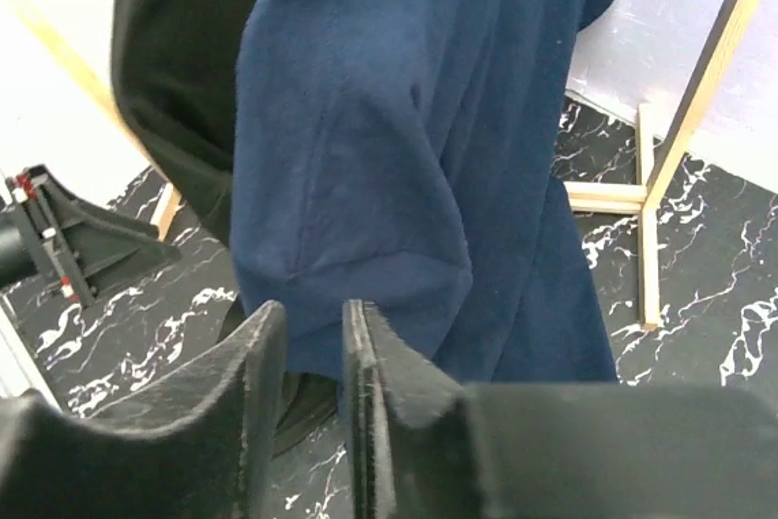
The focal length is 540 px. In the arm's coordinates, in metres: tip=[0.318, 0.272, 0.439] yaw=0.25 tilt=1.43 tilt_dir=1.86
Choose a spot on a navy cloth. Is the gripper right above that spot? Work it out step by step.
Navy cloth: pixel (406, 49)
Spot straight below the gripper: (447, 492)
Error right in the image ≈ 0.032 m, after correcting for the viewing angle (in raw pixels, the point is left of the landing spot)
Error up in the image ≈ 0.135 m
Image right, in the arm's axes = (cos(yaw), sin(yaw)) = (cos(0.25), sin(0.25)) = (0.969, 0.247)
Image up, in the arm's axes = (-sin(yaw), cos(yaw)) = (-0.247, 0.969)
Move = error right * image right + error up * image up = 0.032 * (0.969, 0.247) + 0.135 * (-0.247, 0.969) = (-0.002, 0.139) m
Target = tip + move = (0.318, 0.272) + (-0.002, 0.139) = (0.316, 0.411) m
Distance to move = sqrt((-0.002)^2 + 0.139^2) = 0.139 m
Lined up (within 0.02 m)? 0.139 >= 0.02, so no
